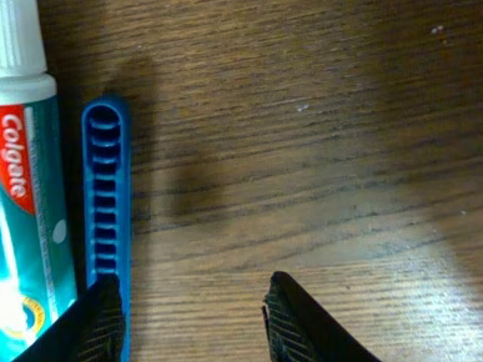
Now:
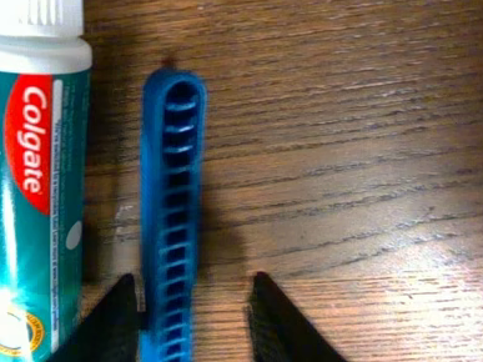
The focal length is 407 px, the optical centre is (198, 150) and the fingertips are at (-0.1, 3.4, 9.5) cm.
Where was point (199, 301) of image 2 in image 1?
[159, 294]
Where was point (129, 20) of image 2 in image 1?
[85, 58]
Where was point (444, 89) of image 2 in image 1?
[351, 102]
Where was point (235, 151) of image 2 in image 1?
[178, 162]
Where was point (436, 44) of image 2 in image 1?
[337, 65]
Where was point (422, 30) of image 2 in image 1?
[323, 55]
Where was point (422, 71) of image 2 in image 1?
[329, 88]
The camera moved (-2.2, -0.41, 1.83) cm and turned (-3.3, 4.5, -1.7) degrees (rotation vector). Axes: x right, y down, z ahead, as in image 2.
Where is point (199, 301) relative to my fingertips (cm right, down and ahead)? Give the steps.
Same point in image 1: (159, 294)
Lens distortion: small
With the camera's turn undone = (159, 294) rotated by (3.3, -4.5, 1.7) degrees = (124, 268)
Parallax in x = 124 - 199 = -75 px
Pixels from centre = 124 - 198 = -74 px
Depth = (focal length × move right - pixels from centre × move ahead) / parallax = (407 × (-2.2) - (-74) × 1.83) / (-75) = (-895.4 - (-135.42)) / (-75) = -759.98 / (-75) = 10.1 cm
Right of the camera = (x - centre x) × depth / focal length = (199 - 198) × 10.1 / 407 = 0.0 cm
Down from the camera = (y - centre y) × depth / focal length = (301 - 150) × 10.1 / 407 = 3.7 cm
Offset = (right, down, depth) - fingertips = (0.0, 3.7, 10.1) - (-0.1, 3.4, 9.5) = (0.1, 0.3, 0.6) cm
Between the fingers? yes
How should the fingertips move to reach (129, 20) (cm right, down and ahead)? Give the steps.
Same point in image 1: (85, 58)
Lens distortion: small
With the camera's turn undone = (85, 58) rotated by (3.3, -4.5, 1.7) degrees = (51, 26)
Parallax in x = 51 - 129 = -78 px
Pixels from centre = 51 - 198 = -147 px
Depth = (focal length × move right - pixels from centre × move ahead) / parallax = (407 × (-2.2) - (-147) × 1.83) / (-78) = (-895.4 - (-269.01)) / (-78) = -626.39 / (-78) = 8.0 cm
Right of the camera = (x - centre x) × depth / focal length = (129 - 198) × 8.0 / 407 = -1.4 cm
Down from the camera = (y - centre y) × depth / focal length = (20 - 150) × 8.0 / 407 = -2.6 cm
Offset = (right, down, depth) - fingertips = (-1.4, -2.6, 8.0) - (-0.1, 3.4, 9.5) = (-1.3, -6.0, -1.5) cm
Between the fingers? no
